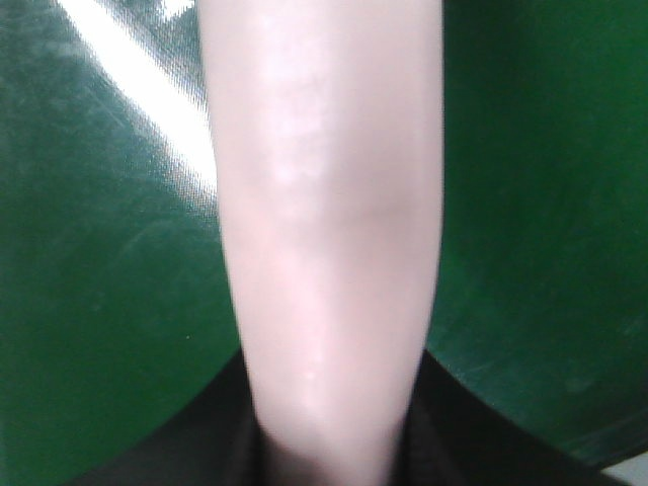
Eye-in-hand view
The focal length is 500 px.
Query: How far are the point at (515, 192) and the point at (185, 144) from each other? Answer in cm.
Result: around 14.6 cm
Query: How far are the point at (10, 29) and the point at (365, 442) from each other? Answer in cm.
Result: around 23.9 cm
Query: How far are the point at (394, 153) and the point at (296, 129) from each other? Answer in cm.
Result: around 1.5 cm
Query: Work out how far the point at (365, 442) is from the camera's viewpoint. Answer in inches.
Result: around 2.7 in
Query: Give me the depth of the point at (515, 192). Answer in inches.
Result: around 8.6 in
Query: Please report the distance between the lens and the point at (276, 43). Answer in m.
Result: around 0.072 m
